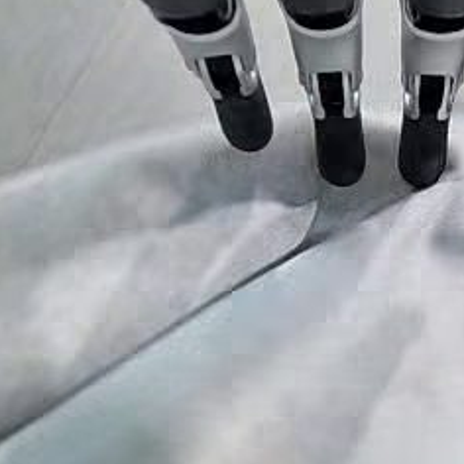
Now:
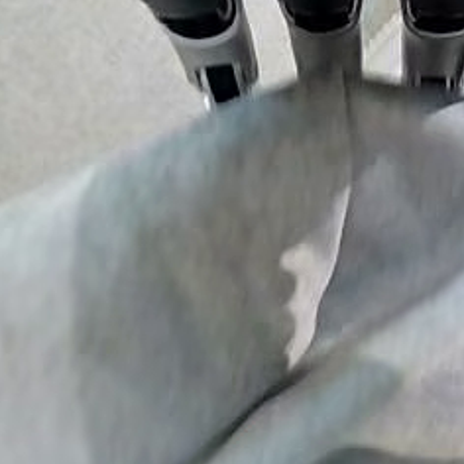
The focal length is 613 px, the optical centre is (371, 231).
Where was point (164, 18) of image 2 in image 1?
on the gripper
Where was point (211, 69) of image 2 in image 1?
on the gripper
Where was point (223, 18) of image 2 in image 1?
on the gripper
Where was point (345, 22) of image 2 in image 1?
on the gripper
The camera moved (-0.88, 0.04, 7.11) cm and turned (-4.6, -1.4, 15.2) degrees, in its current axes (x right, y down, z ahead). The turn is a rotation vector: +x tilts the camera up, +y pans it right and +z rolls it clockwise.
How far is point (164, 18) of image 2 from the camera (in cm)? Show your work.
Match in image 1: it moves with the camera, so can't triangulate
Depth by eye ≈ 11.5 cm
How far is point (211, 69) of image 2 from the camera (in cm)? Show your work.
Match in image 1: it moves with the camera, so can't triangulate
Depth by eye ≈ 13.3 cm
